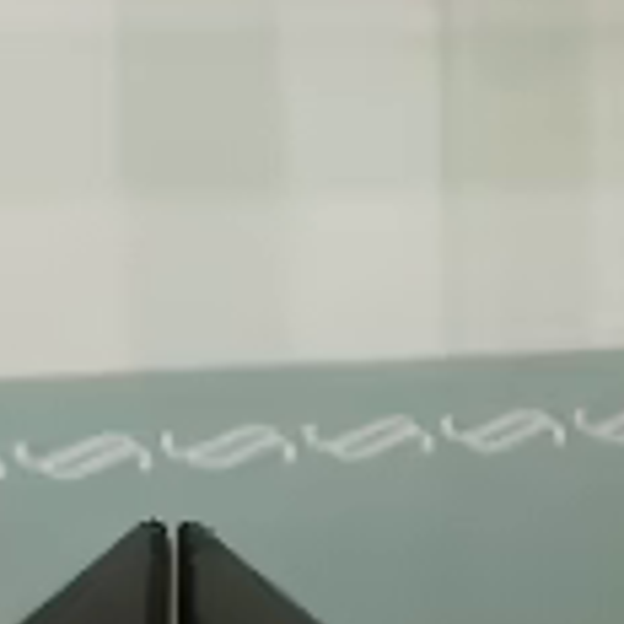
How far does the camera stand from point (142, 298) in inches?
11.99

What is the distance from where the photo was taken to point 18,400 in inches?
11.66

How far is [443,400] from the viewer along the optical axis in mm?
324

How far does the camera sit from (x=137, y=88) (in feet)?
0.997

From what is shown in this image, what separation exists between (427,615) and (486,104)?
0.127 m

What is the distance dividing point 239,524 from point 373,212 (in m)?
0.083

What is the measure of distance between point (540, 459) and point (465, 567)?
0.109ft

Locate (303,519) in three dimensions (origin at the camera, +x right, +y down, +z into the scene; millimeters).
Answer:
(-2, 50, 314)

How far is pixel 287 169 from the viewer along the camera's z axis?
31.4 centimetres

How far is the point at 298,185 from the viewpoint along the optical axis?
1.032 feet

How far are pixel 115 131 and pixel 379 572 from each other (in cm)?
12.5

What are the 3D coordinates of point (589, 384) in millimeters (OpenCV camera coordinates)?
(70, 19, 335)

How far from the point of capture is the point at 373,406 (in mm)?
319

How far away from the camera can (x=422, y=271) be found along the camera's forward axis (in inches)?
12.72

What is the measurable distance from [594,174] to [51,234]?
13.7cm

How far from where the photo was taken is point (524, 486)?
33.0 centimetres

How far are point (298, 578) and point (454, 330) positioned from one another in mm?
72

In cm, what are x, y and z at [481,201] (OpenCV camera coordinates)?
(4.2, -2.7, 32.7)
